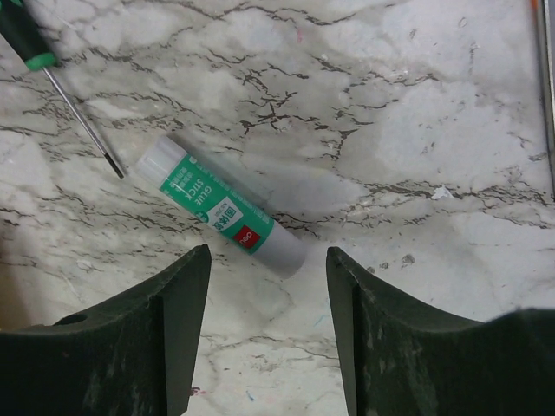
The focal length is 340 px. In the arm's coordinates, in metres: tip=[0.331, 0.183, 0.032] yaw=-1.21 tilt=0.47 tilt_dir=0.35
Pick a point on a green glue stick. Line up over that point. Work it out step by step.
Green glue stick: at (166, 165)
Going straight down, the gripper lands at: (267, 248)
Error right in the picture ≈ -0.040 m
Error up in the picture ≈ 0.040 m
Picture right, in the arm's axes = (cos(yaw), sin(yaw)) = (cos(-1.21), sin(-1.21)) = (0.353, -0.936)
Picture up, in the arm's axes = (-sin(yaw), cos(yaw)) = (0.936, 0.353)
Move = error right × picture right + error up × picture up = -0.040 × (0.353, -0.936) + 0.040 × (0.936, 0.353) = (0.023, 0.052) m
New position = tip + move = (0.331, 0.183) + (0.023, 0.052) = (0.354, 0.235) m
Distance to move = √(0.023² + 0.052²) = 0.057 m
Lined up before moving (within 0.02 m)? 0.057 ≥ 0.02, so no
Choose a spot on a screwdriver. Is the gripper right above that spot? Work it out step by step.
Screwdriver: at (18, 26)
Going straight down, the gripper lands at: (267, 248)
Error right in the picture ≈ -0.085 m
Error up in the picture ≈ 0.091 m
Picture right, in the arm's axes = (cos(yaw), sin(yaw)) = (cos(-1.21), sin(-1.21)) = (0.353, -0.936)
Picture up, in the arm's axes = (-sin(yaw), cos(yaw)) = (0.936, 0.353)
Move = error right × picture right + error up × picture up = -0.085 × (0.353, -0.936) + 0.091 × (0.936, 0.353) = (0.055, 0.112) m
New position = tip + move = (0.331, 0.183) + (0.055, 0.112) = (0.386, 0.295) m
Distance to move = √(0.055² + 0.112²) = 0.125 m
Lined up (within 0.02 m)? 0.125 ≥ 0.02, so no
